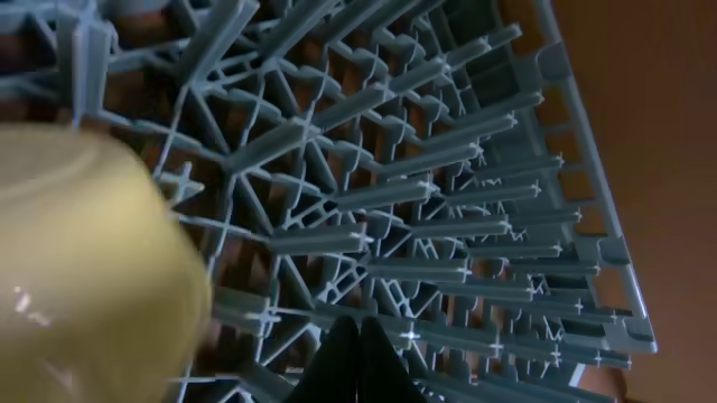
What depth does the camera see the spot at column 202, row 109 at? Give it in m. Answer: The camera is 0.196 m from the spot at column 202, row 109.
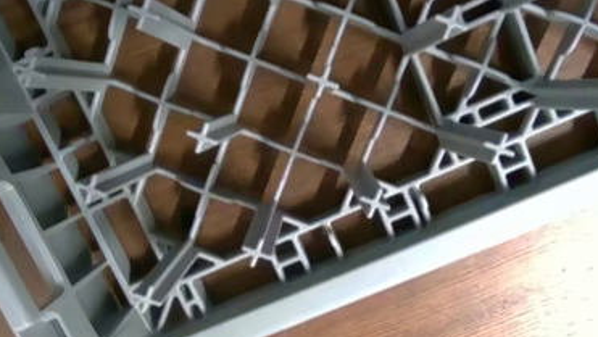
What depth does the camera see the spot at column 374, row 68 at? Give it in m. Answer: The camera is 0.299 m from the spot at column 374, row 68.
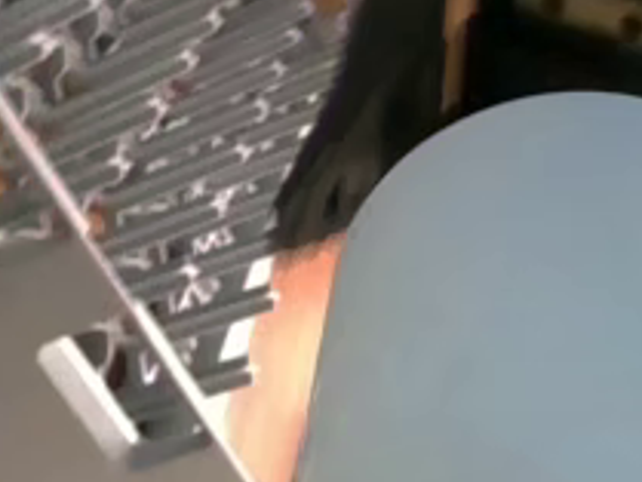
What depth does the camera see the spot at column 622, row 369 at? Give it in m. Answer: The camera is 0.075 m from the spot at column 622, row 369.
